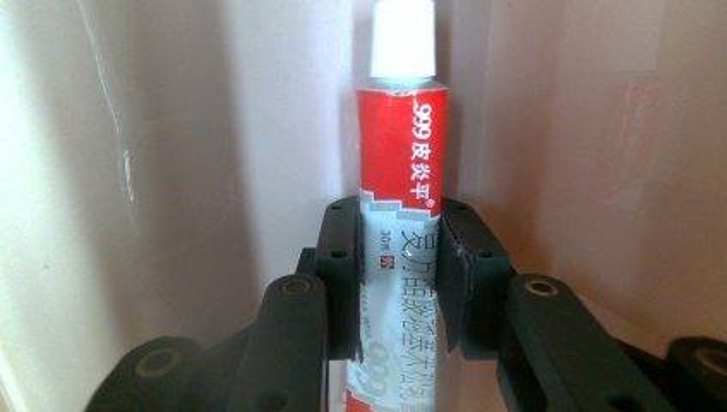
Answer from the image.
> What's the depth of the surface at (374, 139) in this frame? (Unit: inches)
~3.2 in
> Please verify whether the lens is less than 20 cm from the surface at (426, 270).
yes
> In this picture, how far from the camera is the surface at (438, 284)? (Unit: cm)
~9.0 cm
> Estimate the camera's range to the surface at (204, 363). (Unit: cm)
~6.0 cm
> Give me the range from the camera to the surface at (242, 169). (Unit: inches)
~4.2 in
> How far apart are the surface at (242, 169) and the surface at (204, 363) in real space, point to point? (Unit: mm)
~60 mm
